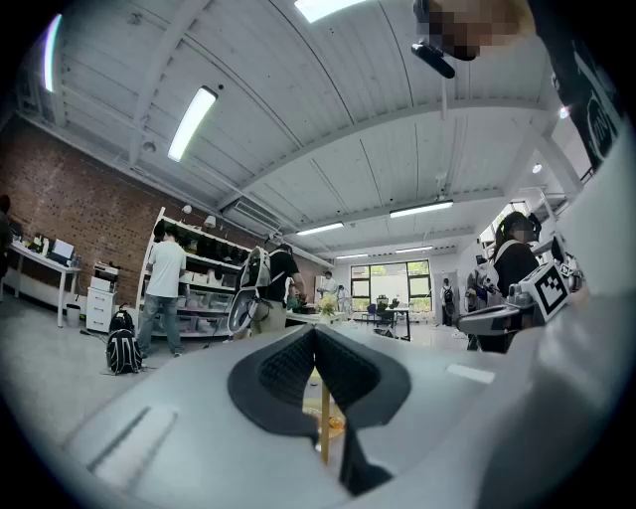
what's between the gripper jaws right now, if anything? A thin, yellowish stick-like object
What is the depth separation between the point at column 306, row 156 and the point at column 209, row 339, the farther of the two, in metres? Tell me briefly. 0.34 metres farther.
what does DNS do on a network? Translates domain names to IP addresses
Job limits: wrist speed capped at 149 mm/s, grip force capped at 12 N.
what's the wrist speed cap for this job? The wrist speed is capped at 149 mm/s.
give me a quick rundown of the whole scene Fisheye view of a workshop-style room with a white beamed ceiling, a brick wall on the left and big windows at the far end. Several people are standing around, with shelves of bins, tables and backpacks in view. The gripper's dark jaws are in the foreground.
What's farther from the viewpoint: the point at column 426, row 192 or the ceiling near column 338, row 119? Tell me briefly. The point at column 426, row 192 is farther.
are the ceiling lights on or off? The ceiling lights are on.
